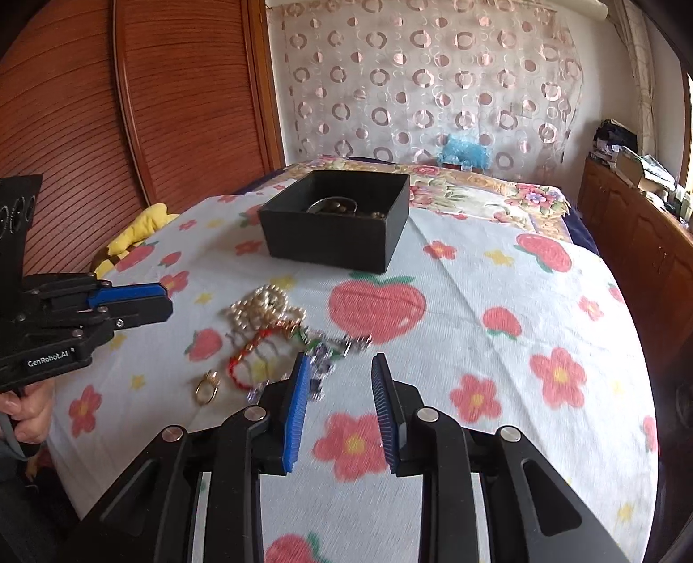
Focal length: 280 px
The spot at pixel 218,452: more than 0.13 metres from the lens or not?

No.

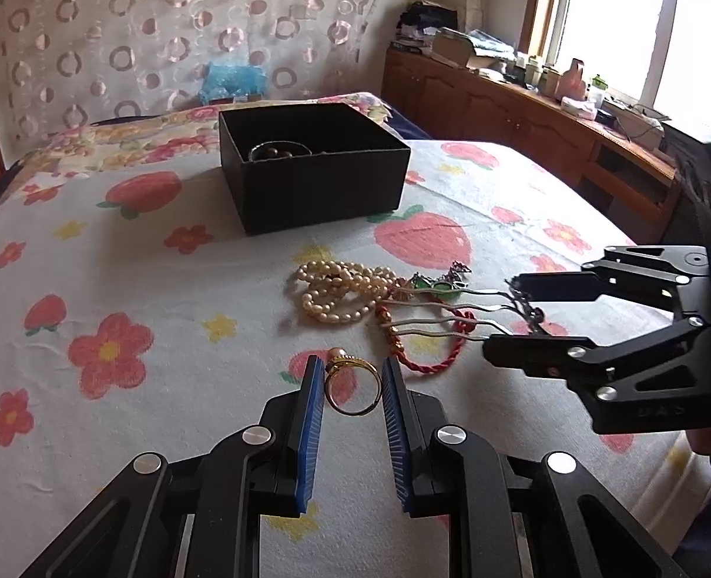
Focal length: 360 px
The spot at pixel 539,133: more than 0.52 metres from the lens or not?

Yes.

